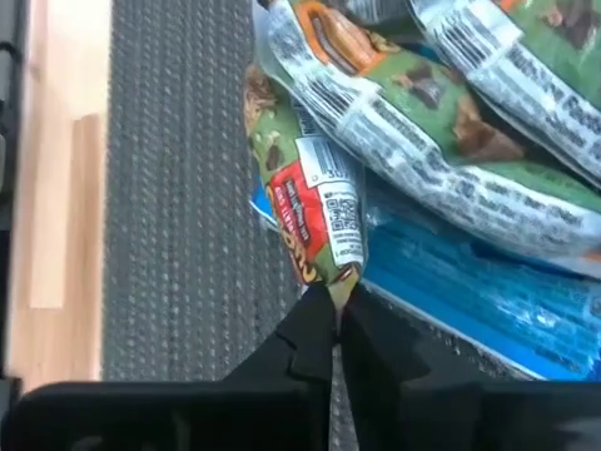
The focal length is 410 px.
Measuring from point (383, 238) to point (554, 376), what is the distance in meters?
0.057

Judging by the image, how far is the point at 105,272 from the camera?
0.212 meters

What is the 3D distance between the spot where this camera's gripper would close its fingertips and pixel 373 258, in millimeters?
25

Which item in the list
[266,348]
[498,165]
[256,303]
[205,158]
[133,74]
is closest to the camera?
[266,348]

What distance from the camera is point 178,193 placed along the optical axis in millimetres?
194

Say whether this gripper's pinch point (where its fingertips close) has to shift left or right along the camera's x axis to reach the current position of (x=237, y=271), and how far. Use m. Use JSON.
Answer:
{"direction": "left", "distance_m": 0.036}

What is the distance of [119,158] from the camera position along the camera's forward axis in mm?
216

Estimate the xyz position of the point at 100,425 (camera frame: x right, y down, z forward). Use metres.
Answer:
(-0.018, 0.018, 0.036)

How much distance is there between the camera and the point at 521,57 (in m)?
0.099

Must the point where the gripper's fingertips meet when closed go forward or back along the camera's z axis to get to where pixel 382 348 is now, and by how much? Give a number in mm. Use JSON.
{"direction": "back", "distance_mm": 40}

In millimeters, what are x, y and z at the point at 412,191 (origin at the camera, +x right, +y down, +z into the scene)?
(30, -9, 109)

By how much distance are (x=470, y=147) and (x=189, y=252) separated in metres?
0.130

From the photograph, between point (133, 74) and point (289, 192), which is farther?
point (133, 74)

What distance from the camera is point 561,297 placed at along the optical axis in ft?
0.357

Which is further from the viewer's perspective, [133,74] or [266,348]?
[133,74]

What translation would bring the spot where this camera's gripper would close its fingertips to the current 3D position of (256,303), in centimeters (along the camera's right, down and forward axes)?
(-2.7, 1.4, 6.0)

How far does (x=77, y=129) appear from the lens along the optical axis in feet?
0.773

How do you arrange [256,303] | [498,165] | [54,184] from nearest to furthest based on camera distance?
1. [498,165]
2. [256,303]
3. [54,184]

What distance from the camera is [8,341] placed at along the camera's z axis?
0.244m

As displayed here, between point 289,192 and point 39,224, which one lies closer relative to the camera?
point 289,192

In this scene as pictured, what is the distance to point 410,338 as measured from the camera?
0.239 ft

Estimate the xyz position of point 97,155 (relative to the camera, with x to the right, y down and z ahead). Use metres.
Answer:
(-0.114, -0.039, 0.225)

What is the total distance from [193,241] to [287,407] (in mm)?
160

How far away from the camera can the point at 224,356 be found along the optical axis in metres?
0.173

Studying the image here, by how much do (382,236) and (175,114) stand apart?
0.422ft

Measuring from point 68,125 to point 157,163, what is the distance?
81 millimetres
